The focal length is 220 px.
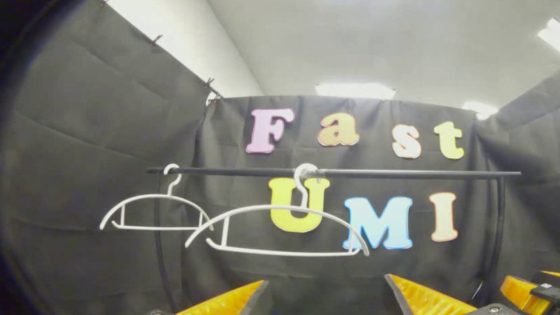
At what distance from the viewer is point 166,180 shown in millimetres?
1169

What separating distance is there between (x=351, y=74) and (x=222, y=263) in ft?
10.058

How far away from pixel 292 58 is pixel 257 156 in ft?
7.416

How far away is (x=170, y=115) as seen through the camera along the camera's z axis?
129.6 centimetres

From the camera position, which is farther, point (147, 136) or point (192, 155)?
point (192, 155)

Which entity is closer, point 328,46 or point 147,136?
point 147,136

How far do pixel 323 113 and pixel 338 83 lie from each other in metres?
2.167

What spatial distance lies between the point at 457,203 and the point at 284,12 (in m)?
2.789

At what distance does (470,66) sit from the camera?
1.828m

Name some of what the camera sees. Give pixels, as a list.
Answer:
- black rail [366,174]

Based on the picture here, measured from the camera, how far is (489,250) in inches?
25.21

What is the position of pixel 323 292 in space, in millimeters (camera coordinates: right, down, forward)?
(179, 752, 859)

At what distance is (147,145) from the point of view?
1.092m

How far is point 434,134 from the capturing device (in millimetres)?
963

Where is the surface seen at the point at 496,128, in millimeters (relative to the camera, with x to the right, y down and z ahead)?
(1064, -203, 669)

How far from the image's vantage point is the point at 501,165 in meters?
0.602

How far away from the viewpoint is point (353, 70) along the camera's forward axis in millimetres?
2788
